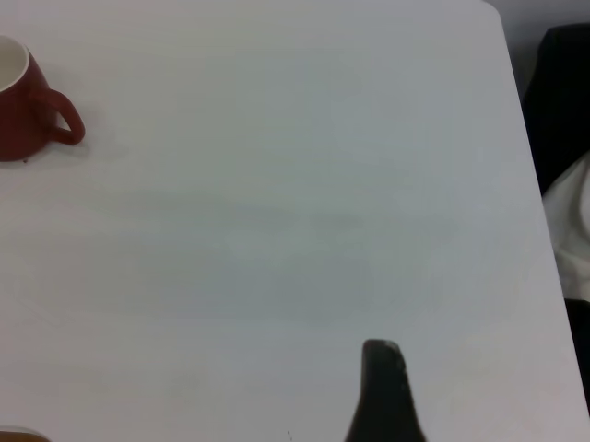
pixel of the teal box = not in the image
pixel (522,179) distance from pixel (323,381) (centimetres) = 29.8
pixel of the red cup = (27,114)
